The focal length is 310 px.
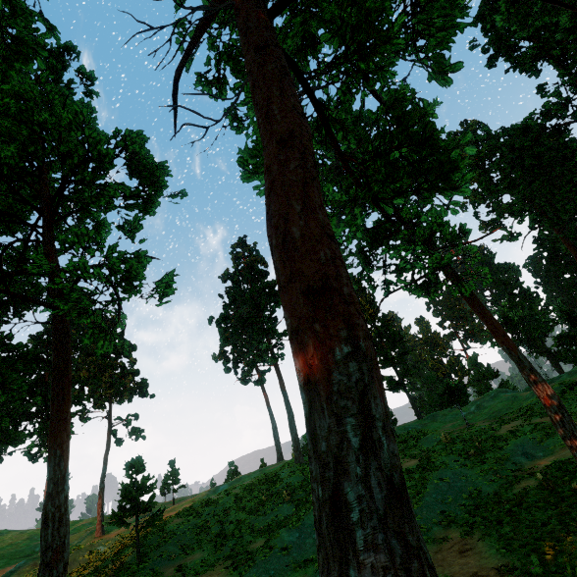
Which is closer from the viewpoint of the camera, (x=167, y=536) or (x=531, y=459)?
(x=531, y=459)

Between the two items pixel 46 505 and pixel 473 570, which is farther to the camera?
pixel 473 570

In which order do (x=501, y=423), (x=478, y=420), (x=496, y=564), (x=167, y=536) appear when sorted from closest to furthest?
(x=496, y=564) < (x=167, y=536) < (x=501, y=423) < (x=478, y=420)

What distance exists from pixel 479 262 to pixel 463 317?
44.2 ft

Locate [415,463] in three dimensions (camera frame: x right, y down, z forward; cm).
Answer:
(921, 1272, 2239)

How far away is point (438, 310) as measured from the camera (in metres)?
64.2

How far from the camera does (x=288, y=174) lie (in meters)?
2.28

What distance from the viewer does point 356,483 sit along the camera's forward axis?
1280 mm

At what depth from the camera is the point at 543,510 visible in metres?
12.3

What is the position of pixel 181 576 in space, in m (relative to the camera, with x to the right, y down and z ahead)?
(-6.06, 16.27, 17.32)

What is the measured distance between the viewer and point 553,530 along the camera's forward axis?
36.0 ft

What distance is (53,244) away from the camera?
415 inches

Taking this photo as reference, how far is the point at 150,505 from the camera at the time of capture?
21.0 meters

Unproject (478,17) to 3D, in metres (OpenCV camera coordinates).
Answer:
(20.46, -29.16, 34.52)

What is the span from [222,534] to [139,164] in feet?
78.4

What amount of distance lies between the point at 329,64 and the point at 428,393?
6002 cm

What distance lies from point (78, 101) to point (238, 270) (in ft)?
99.8

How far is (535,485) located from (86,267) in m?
20.3

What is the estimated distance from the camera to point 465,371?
58985 mm

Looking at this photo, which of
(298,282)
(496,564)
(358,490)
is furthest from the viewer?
(496,564)

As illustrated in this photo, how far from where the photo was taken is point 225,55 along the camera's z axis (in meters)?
7.42

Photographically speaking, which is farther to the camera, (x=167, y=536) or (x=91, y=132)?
(x=167, y=536)

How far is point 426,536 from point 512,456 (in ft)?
26.4
